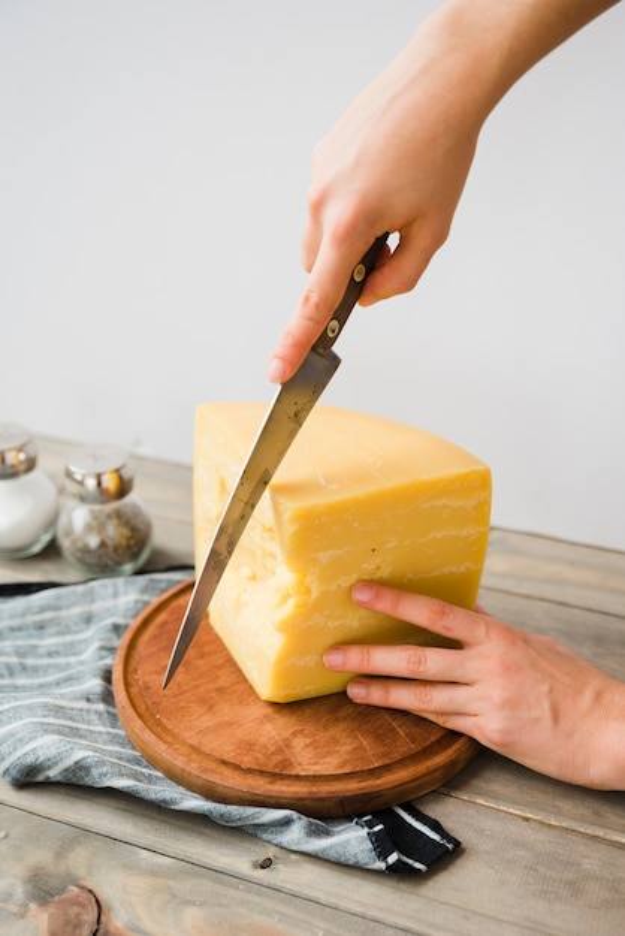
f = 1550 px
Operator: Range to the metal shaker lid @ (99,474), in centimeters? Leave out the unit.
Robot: 99.1
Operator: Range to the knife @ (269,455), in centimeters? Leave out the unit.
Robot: 82.8
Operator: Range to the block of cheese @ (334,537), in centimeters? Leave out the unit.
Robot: 84.5
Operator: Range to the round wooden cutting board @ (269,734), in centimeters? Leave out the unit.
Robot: 85.9
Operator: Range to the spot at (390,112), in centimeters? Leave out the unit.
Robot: 78.4
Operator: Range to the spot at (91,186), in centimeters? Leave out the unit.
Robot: 115.0
